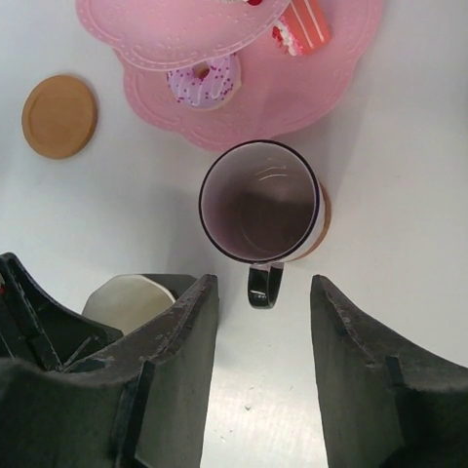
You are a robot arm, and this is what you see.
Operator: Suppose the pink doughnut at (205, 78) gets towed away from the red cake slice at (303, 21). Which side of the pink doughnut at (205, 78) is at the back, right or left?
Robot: right
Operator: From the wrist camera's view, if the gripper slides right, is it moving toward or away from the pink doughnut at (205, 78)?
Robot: away from
